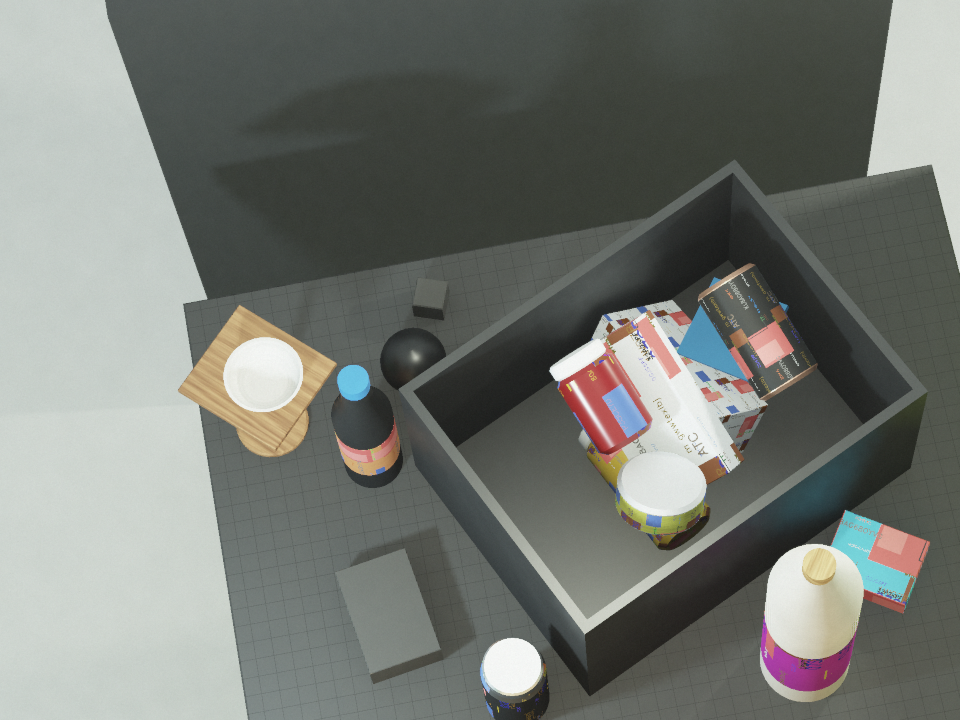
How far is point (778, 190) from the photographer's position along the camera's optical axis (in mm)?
3805

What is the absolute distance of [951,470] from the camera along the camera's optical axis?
3.15 metres

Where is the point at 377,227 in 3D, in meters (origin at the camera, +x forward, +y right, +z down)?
(3.695, -0.121, -0.156)

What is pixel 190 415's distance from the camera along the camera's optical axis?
13.547 feet

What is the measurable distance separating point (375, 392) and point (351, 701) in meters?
0.31

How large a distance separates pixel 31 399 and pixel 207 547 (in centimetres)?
31.9

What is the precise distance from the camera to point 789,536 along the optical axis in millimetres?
3068

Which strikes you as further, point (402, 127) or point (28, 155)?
point (28, 155)

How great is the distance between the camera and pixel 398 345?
3162 mm

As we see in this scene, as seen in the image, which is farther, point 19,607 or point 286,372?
point 19,607

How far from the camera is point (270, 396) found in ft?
10.07

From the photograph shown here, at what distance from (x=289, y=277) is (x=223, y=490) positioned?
0.64m

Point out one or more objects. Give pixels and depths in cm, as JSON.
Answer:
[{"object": "can", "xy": [757, 331], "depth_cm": 302.0}, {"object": "bottle", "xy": [365, 430], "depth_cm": 303.5}]

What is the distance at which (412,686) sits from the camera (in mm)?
3100

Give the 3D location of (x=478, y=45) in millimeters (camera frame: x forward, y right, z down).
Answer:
(3311, -2, -332)

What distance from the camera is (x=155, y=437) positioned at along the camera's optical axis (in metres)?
4.12

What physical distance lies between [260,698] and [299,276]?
31.92 inches
